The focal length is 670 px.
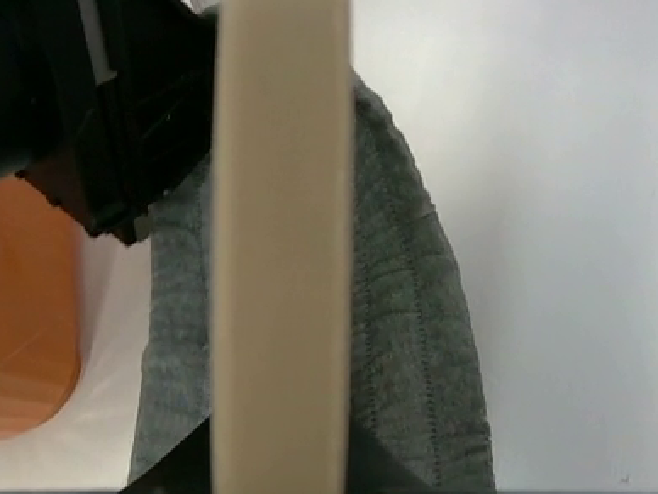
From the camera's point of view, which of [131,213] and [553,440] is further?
[553,440]

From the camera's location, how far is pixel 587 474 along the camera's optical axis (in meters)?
0.434

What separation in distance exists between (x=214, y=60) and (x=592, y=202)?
1.183 feet

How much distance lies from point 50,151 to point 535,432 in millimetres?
376

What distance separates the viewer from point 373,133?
8.80 inches

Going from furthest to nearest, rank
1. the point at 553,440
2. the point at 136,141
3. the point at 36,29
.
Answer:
the point at 553,440 → the point at 136,141 → the point at 36,29

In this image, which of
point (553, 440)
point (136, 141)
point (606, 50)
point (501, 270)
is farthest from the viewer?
point (606, 50)

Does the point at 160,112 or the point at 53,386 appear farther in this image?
the point at 53,386

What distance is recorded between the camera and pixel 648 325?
461mm

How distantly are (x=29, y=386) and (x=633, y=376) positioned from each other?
1.347ft

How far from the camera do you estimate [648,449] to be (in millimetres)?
434

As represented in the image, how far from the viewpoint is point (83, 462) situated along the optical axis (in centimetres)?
48.5

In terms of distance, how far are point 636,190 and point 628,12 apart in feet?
0.496

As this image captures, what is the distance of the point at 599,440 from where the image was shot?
44.0 centimetres

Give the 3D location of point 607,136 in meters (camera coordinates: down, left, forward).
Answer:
(-0.081, -0.207, 0.511)

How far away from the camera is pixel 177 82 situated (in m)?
0.209

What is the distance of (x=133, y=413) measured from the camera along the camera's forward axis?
1.619 feet

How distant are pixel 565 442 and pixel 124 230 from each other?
0.360m

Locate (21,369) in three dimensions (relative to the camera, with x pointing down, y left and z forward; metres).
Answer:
(0.080, 0.203, 0.421)

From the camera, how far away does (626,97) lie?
1.701 ft

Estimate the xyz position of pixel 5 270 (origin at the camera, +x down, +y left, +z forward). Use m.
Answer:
(0.015, 0.202, 0.403)

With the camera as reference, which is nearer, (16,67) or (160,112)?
(16,67)
